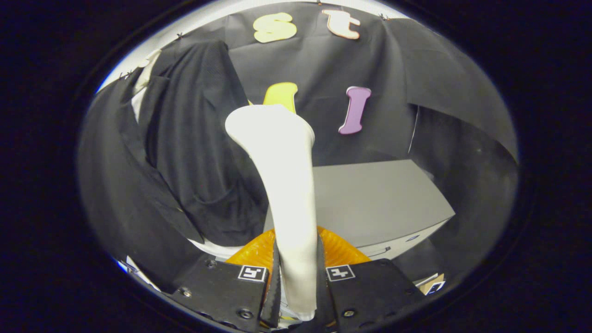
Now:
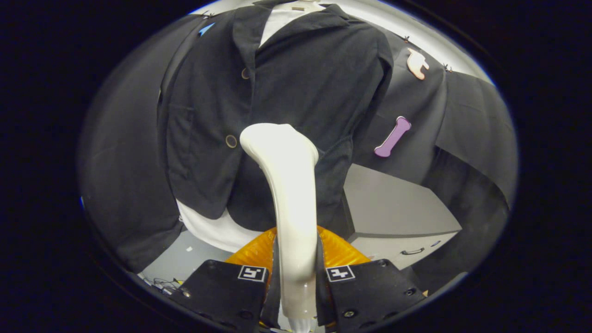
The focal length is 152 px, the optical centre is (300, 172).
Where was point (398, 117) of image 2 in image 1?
[348, 89]
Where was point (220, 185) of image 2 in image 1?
[195, 227]
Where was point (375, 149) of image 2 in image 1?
[339, 129]
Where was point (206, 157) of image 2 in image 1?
[181, 215]
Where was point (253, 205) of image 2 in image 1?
[217, 233]
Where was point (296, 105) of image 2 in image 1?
[189, 181]
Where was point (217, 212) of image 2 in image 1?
[205, 240]
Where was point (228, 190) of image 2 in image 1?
[200, 229]
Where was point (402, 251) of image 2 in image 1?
hidden
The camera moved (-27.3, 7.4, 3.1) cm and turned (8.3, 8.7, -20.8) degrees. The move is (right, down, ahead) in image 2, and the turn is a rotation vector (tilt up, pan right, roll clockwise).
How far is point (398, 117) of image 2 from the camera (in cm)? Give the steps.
Match in image 1: (348, 89)
Lens distortion: too large to triangulate
Depth: about 65.6 cm
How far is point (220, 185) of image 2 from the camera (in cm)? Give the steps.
Match in image 1: (195, 227)
Lens distortion: too large to triangulate
Depth: about 23.5 cm
